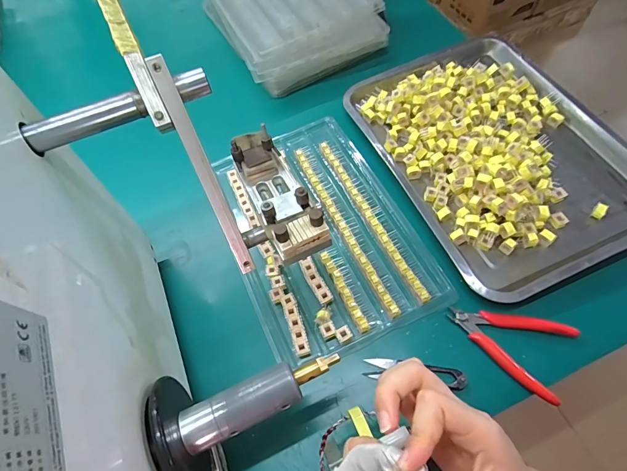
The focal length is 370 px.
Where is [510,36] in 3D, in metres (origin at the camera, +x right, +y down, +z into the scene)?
(0.816, -0.824, 1.519)

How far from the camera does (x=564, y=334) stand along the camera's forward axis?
38.0 cm

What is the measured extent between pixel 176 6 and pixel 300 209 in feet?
2.274

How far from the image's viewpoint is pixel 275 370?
0.277 metres

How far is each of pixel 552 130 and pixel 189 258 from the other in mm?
518

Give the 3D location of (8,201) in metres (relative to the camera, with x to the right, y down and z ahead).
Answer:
(-0.166, -0.018, 0.200)

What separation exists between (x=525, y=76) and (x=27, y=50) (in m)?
0.907

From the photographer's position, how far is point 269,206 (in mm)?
272

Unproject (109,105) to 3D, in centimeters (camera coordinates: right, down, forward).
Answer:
(-14.4, -9.2, 26.0)

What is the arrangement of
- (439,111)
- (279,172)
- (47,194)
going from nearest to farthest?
(47,194) → (279,172) → (439,111)

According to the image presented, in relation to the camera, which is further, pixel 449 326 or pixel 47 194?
pixel 449 326

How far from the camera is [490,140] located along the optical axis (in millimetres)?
461

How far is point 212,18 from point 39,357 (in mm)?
713

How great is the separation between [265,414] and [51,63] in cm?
80.5

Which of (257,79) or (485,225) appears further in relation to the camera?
(257,79)

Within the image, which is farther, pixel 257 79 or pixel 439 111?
pixel 257 79

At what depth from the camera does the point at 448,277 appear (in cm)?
42.2

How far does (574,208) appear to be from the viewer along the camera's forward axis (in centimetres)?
44.9

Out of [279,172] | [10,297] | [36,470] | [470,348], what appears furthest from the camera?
[470,348]

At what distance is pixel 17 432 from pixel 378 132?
0.495 metres

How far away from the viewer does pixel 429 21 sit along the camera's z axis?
674 mm

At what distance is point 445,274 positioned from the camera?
424 millimetres

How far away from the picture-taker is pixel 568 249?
0.432 metres
